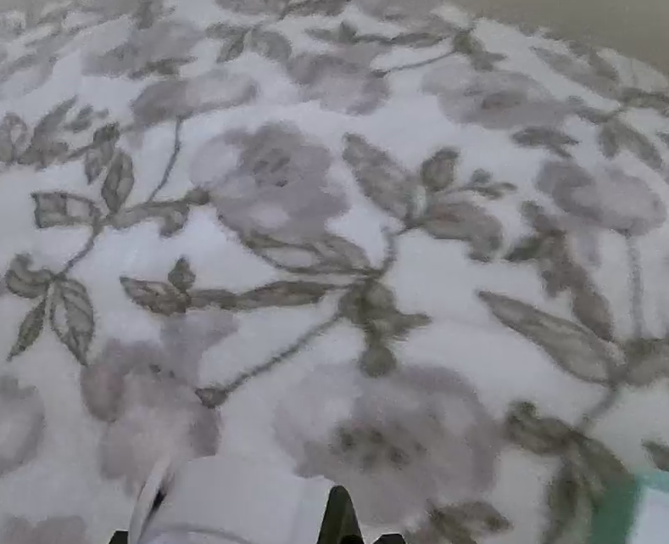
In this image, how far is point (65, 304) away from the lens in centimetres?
19.0

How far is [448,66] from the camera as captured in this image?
0.897ft

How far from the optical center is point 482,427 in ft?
0.54

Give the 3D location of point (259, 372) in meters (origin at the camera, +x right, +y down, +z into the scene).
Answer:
(-0.026, 0.034, 0.174)

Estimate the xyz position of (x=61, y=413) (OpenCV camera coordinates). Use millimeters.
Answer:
(-98, 48, 165)

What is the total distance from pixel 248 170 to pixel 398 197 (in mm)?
65

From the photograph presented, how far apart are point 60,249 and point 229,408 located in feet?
0.35

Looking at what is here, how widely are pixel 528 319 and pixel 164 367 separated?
0.14 metres

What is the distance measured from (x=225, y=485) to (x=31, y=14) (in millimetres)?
440

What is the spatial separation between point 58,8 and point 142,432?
0.37m

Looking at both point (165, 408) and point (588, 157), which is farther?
point (588, 157)

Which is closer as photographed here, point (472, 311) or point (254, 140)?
point (472, 311)

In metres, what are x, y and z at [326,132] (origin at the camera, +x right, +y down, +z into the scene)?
(-0.002, -0.065, 0.239)

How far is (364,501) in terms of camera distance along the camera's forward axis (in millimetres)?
151

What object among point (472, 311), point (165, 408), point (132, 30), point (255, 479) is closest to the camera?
point (255, 479)

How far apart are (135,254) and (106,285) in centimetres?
1.8

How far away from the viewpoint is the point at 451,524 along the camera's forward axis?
0.484 feet

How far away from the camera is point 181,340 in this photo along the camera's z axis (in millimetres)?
180

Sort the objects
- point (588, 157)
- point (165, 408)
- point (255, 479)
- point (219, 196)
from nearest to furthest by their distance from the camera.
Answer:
point (255, 479), point (165, 408), point (219, 196), point (588, 157)

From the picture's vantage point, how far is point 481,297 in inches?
7.56

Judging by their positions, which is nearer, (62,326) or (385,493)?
(385,493)

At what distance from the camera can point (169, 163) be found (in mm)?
230

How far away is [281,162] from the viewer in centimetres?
22.8
